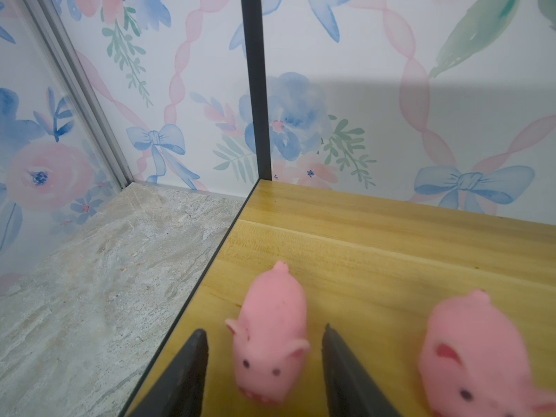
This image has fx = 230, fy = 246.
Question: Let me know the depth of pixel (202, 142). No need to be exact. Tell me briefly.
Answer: 45 centimeters.

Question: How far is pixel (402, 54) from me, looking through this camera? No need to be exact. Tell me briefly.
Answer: 31 centimeters.

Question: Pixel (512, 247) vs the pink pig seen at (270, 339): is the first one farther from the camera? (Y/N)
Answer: Y.

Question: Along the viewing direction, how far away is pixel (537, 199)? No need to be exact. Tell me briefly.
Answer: It's about 37 centimeters away.

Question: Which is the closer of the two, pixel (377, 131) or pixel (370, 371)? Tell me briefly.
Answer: Pixel (370, 371) is in front.

